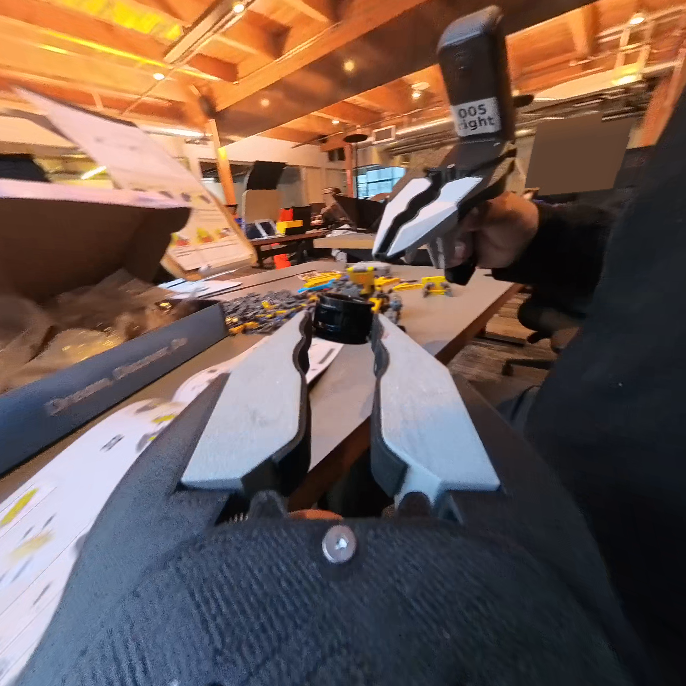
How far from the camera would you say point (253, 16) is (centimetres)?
412.3 centimetres
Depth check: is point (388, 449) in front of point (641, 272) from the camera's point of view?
yes
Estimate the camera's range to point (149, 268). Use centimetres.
42.6 centimetres
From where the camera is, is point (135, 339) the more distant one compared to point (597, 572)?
yes
